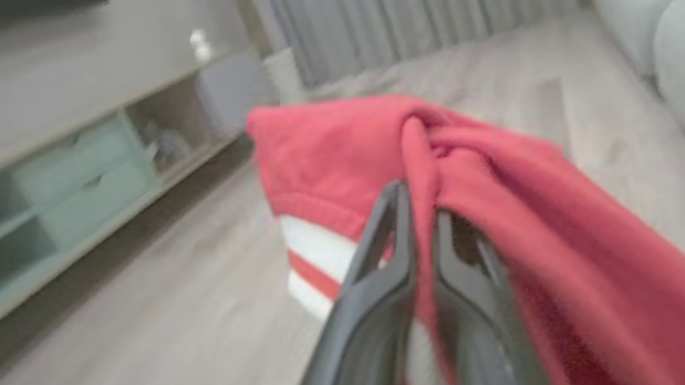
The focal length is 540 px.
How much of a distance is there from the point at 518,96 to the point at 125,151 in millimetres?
1459

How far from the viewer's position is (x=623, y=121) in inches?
58.46

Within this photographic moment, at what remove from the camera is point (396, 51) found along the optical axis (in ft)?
11.78

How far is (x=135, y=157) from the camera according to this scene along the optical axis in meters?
2.04

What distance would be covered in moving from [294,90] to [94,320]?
183.1cm

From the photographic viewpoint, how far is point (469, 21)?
3.36 metres

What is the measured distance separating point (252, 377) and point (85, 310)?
0.88m

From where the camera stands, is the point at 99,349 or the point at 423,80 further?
the point at 423,80

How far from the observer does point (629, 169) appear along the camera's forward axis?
124.0 cm

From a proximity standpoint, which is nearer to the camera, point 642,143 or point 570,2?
point 642,143

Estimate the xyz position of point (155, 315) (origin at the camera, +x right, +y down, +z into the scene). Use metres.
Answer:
(-0.493, 0.328, 1.554)

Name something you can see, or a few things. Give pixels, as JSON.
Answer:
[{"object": "garment", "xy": [599, 309]}]

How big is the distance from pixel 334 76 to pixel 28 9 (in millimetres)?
2071

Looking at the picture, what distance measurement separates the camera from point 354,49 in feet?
12.08

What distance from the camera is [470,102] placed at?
2174mm

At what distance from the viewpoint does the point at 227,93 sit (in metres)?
2.56

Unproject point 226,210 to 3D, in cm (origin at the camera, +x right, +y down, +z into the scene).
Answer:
(-42.5, 6.5, 210.9)

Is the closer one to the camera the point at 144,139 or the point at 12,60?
the point at 12,60
